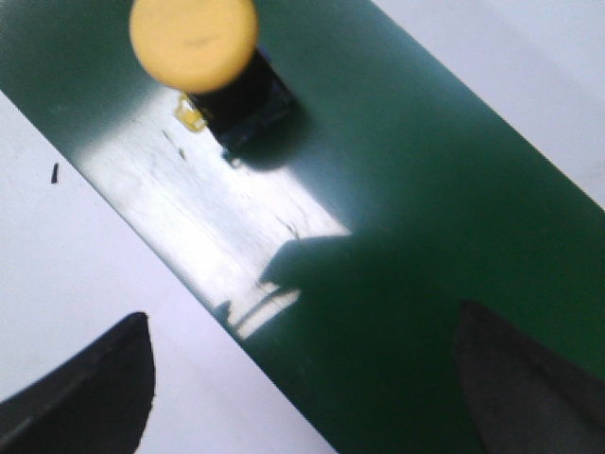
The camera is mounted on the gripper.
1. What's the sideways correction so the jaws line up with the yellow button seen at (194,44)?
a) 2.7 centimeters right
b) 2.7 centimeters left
b
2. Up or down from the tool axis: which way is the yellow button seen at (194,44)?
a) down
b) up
b
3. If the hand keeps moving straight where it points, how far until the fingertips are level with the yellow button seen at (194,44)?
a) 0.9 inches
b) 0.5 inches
b
